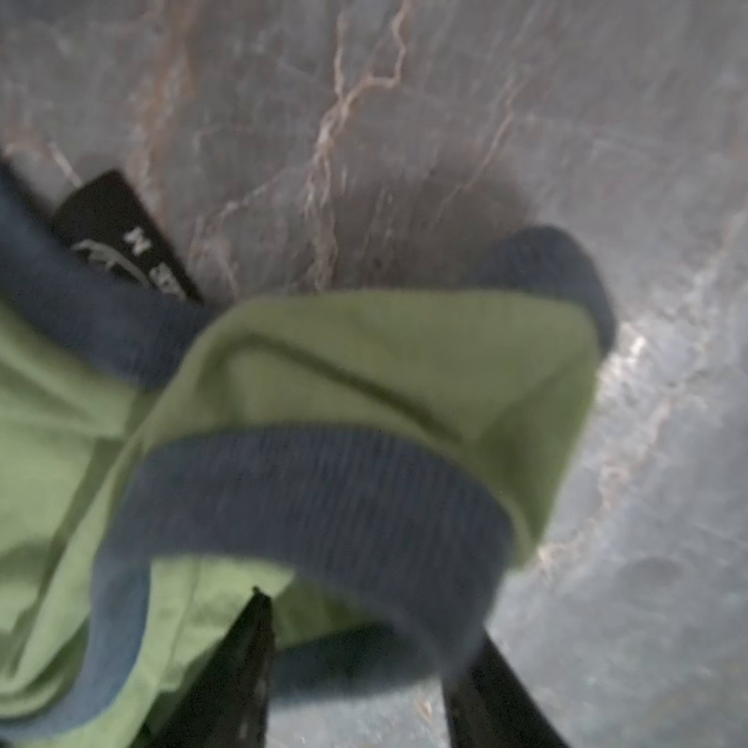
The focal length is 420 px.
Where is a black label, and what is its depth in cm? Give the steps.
Location: (103, 222)
Edge pixels: (102, 270), (160, 231)
Apparent size = sqrt((160 - 102)^2 + (270 - 231)^2) = 70 px
Physical size ≈ 1.4 cm
Distance from the camera = focal length * physical size / apparent size = 420 * 1.4 / 70 = 8.4 cm
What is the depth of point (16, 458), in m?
0.10
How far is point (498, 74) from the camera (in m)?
0.07
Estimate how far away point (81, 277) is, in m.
0.08
